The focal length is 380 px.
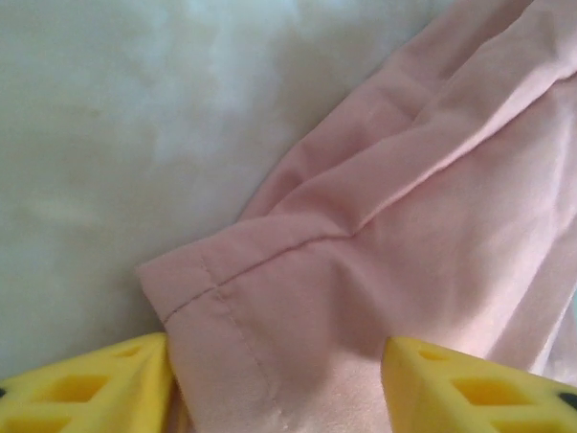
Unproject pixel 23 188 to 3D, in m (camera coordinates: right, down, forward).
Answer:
(-0.061, -0.007, 0.084)

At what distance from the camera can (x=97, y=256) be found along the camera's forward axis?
0.097 metres

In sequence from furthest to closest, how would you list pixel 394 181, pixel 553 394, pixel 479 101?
pixel 479 101 > pixel 394 181 > pixel 553 394

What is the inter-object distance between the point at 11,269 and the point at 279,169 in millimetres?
82

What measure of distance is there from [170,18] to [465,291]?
0.404ft

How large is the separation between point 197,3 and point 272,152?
5.1 centimetres

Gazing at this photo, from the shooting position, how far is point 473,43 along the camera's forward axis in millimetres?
167

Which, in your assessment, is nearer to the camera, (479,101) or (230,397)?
(230,397)

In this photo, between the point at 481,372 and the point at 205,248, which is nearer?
the point at 481,372

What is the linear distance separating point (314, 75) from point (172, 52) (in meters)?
0.057

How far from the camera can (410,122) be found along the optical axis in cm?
14.8

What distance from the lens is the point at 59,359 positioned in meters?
0.094

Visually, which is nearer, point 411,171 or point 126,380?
point 126,380

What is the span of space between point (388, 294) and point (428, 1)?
0.155 metres

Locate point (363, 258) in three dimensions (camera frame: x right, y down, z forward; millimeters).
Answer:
(22, 13, 114)

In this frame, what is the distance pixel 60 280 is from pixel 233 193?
0.182ft

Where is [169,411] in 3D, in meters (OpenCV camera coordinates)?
(-0.030, 0.049, 0.093)

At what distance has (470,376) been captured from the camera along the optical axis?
0.235 feet

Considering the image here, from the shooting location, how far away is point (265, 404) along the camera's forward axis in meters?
0.088

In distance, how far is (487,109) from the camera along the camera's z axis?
0.140m

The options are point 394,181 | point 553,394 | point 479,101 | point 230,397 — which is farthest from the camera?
point 479,101

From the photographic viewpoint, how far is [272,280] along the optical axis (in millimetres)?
99

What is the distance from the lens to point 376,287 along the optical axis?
10.9 centimetres
